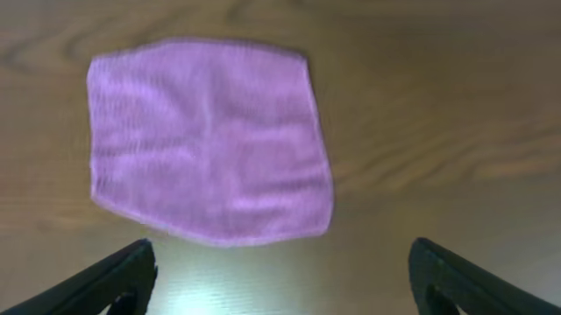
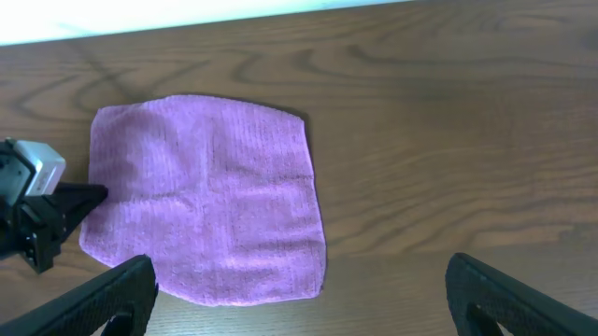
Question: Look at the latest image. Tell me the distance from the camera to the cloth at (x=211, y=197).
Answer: 390 millimetres

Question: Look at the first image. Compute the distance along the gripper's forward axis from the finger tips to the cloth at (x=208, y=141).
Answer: 274 millimetres

